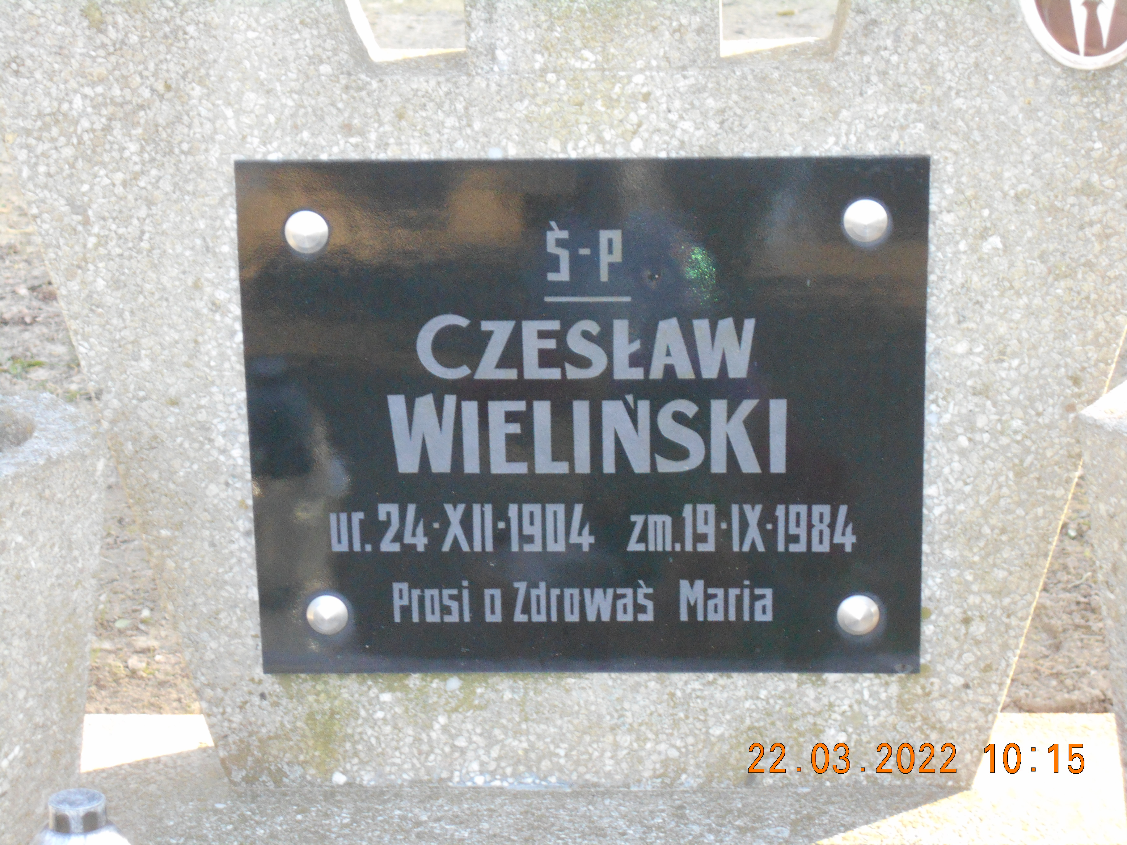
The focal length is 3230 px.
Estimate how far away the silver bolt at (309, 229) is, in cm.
196.2
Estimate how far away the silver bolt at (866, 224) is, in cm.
194.5
